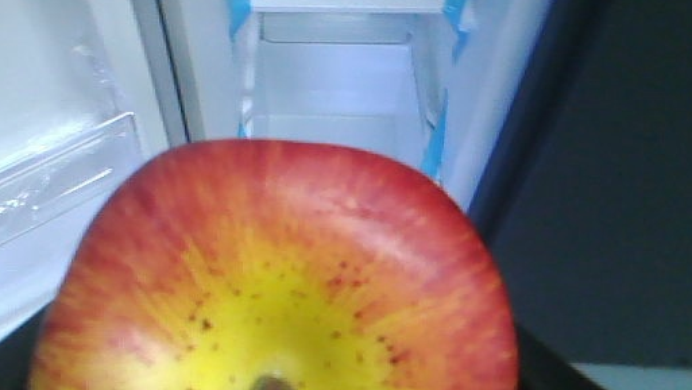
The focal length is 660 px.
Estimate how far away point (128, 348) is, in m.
0.083
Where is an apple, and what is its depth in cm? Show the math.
Pixel: (278, 339)
Opposite edges: (42, 329), (513, 329)
Size in pixels = 513 - 42 = 471 px
Actual size ~ 6.2 cm
Distance from the camera = focal length * actual size / size in pixels = 660 * 6.2 / 471 = 8.7 cm
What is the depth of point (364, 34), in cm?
120.2
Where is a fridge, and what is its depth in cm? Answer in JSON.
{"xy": [53, 29], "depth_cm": 53.7}
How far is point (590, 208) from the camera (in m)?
0.794
